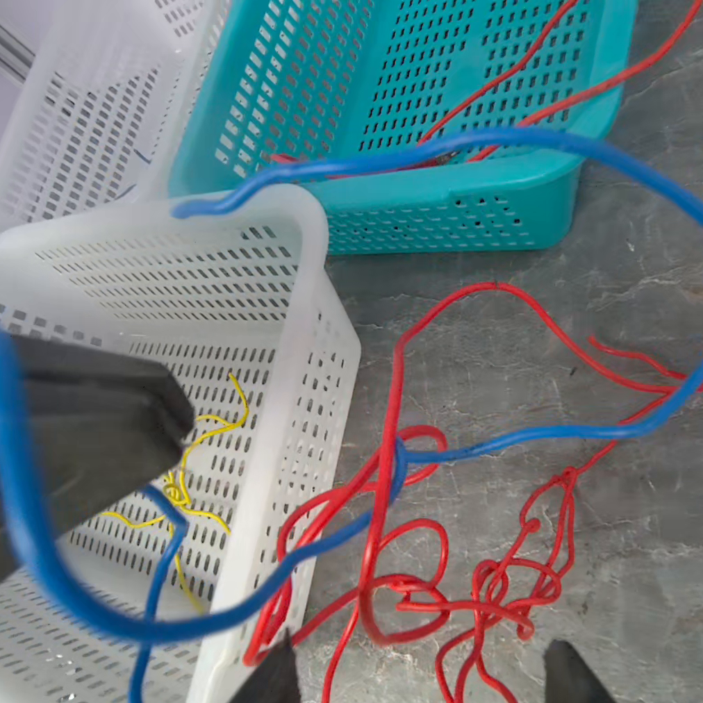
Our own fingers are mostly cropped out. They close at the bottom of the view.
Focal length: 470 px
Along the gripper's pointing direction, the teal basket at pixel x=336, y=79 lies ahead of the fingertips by 38.6cm.
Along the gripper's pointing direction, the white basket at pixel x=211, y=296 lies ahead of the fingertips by 27.1cm.
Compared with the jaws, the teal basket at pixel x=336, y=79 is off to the left.
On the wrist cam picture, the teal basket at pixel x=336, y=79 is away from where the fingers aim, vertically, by 13.4cm up.
